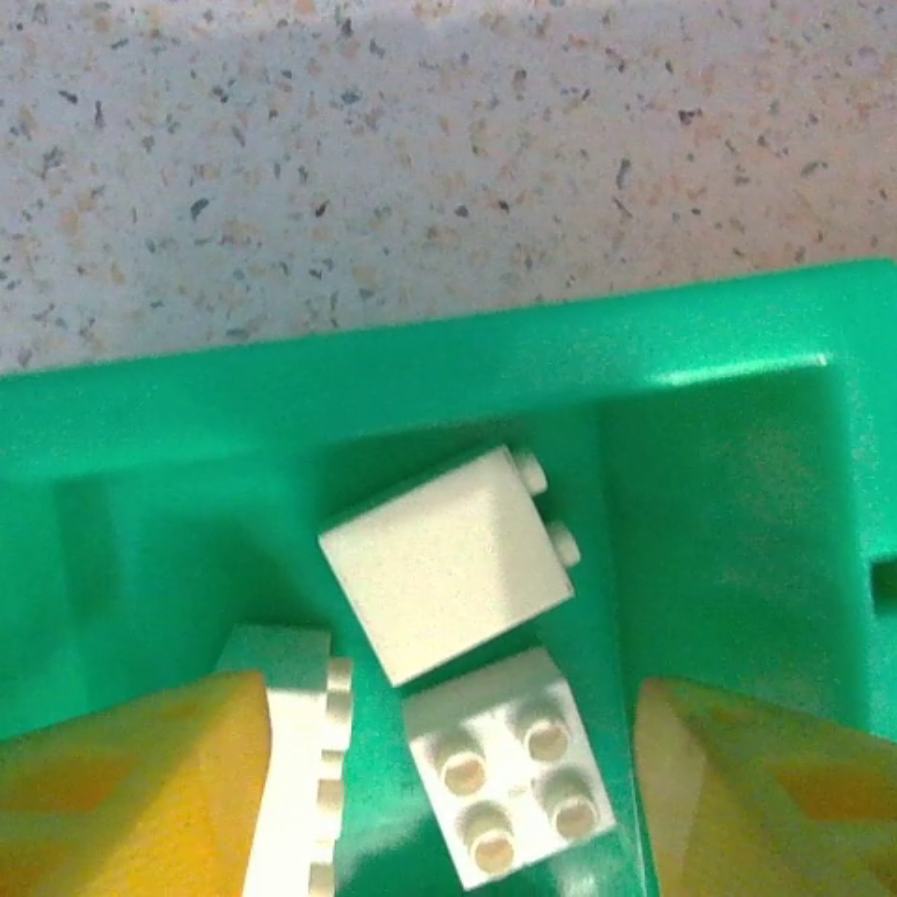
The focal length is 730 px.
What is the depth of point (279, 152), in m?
0.143
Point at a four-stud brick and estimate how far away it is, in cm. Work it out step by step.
Location: (509, 774)
Edges: (472, 673), (543, 858)
Span in pixels = sqrt((543 - 472)**2 + (858 - 673)**2) = 198 px
Real span ~ 3.6 cm
Distance from the camera = focal length * real span / span in pixels = 730 * 3.6 / 198 = 13.3 cm
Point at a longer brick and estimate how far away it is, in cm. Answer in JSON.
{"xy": [294, 767], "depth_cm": 11.7}
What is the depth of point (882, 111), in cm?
15.6
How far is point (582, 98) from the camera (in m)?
0.149
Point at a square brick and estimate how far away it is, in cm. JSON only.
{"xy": [441, 585], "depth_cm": 13.6}
